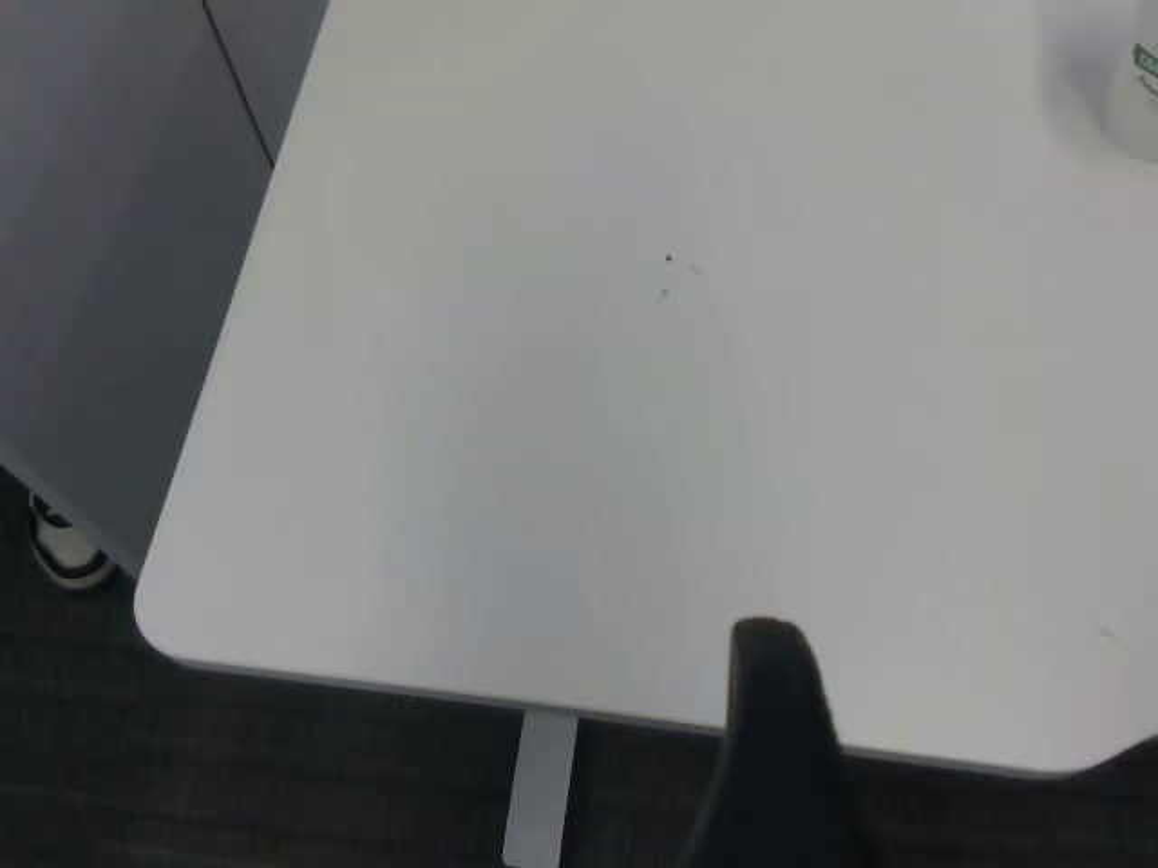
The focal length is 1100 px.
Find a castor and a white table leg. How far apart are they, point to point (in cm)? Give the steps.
Castor: at (64, 548), depth ≈ 141.8 cm
White table leg: at (538, 785), depth ≈ 127.5 cm
Gap in the image plane ≈ 66.0 cm
Depth gap = 141.8 - 127.5 = 14.3 cm
Distance = sqrt(gap in the image plane^2 + depth gap^2) = sqrt(66.0^2 + 14.3^2) = 67.5 cm
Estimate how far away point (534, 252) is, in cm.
57.3
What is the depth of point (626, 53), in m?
0.633
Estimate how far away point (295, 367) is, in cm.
54.7
